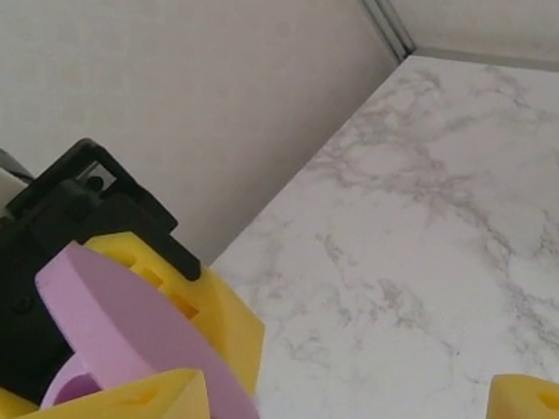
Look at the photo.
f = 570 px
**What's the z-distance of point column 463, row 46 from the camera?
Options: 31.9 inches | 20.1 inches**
31.9 inches

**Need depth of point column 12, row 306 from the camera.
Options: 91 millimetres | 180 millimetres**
180 millimetres

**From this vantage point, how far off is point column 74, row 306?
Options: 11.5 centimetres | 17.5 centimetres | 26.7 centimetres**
11.5 centimetres

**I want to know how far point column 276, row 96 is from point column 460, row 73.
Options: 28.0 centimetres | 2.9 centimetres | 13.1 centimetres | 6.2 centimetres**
28.0 centimetres

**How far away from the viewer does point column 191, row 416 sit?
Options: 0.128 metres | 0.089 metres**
0.089 metres

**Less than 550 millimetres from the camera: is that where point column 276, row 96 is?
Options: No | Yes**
No

